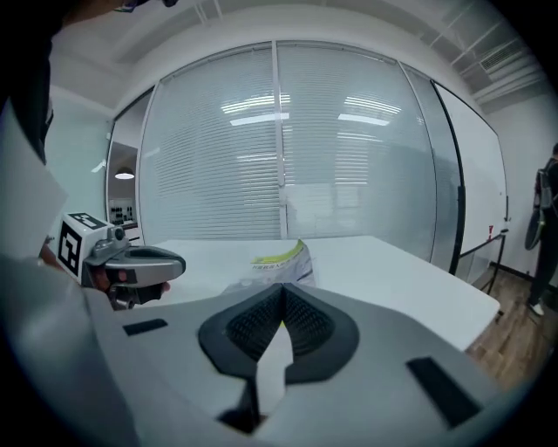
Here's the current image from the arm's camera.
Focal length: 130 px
<question>depth of the spot at pixel 282,101
[cm] Just the number.</question>
<answer>59.1</answer>
<question>what is distance between the spot at pixel 334,120 and the spot at pixel 216,145
[cm] Just the number.</question>
<answer>66.9</answer>
<question>Could you estimate how far the spot at pixel 368,173 is from the camera? [cm] Just the number.</question>
<answer>60.5</answer>
<question>In terms of distance to the camera, which is greater: the spot at pixel 334,120 or the spot at pixel 388,248?</question>
<answer>spot at pixel 334,120</answer>
<question>What's the depth to the spot at pixel 216,145? [cm] Just the number.</question>
<answer>64.6</answer>
